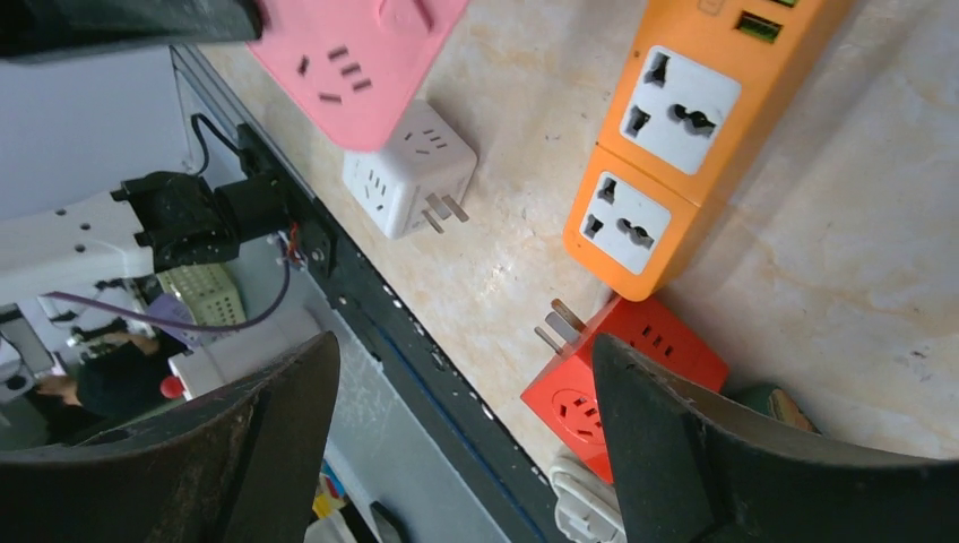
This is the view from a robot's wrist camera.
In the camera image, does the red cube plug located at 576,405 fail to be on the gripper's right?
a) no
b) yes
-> a
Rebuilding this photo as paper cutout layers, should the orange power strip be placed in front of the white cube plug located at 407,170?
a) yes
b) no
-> a
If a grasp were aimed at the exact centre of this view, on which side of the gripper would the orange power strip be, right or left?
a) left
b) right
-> b
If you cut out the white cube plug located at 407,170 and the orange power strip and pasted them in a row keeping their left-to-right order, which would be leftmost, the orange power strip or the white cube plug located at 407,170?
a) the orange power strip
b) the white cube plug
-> b
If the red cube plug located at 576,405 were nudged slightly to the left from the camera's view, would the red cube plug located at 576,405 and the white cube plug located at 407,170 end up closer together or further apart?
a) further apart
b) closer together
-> b
